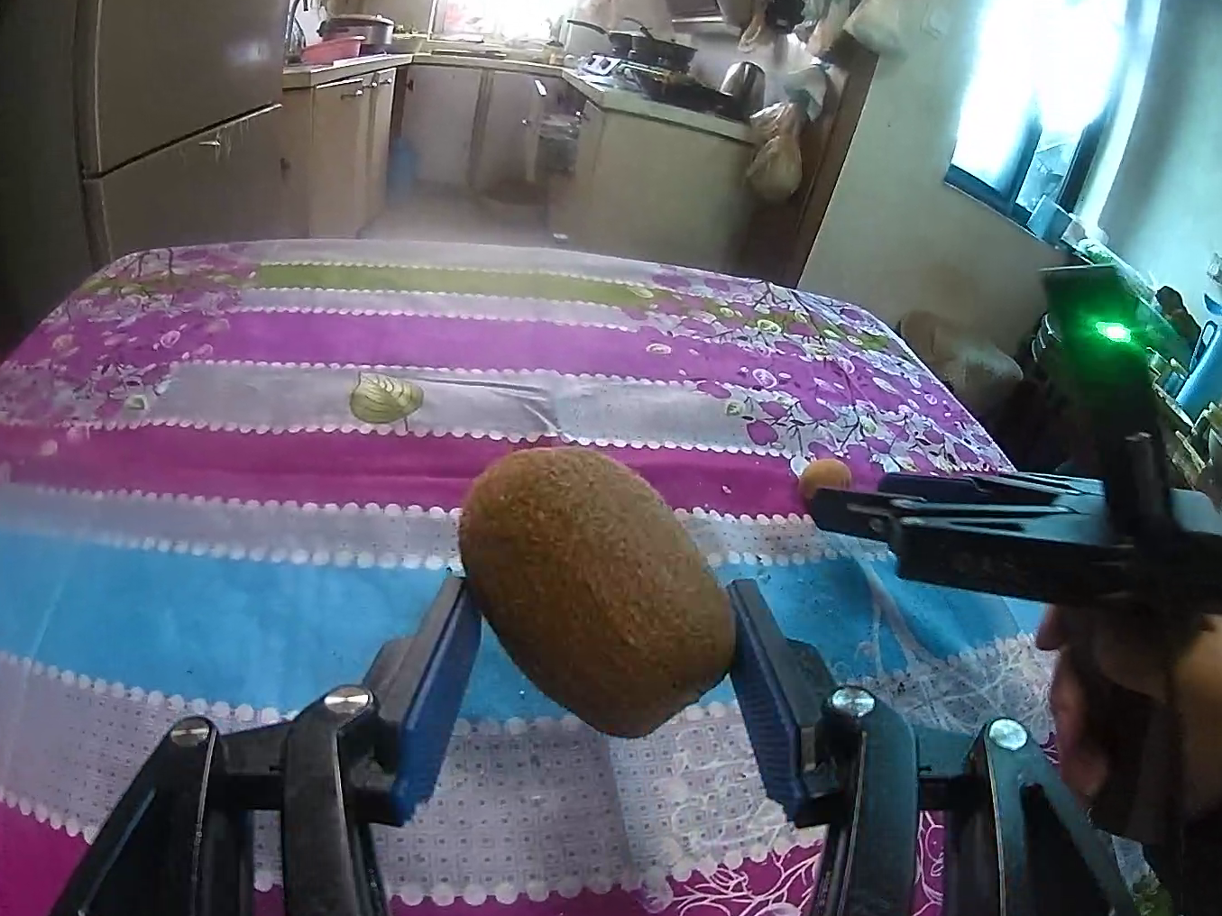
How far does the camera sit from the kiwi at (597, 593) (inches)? 3.9 inches.
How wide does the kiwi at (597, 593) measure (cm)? 4.4 centimetres.
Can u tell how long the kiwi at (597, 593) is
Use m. 0.063 metres.
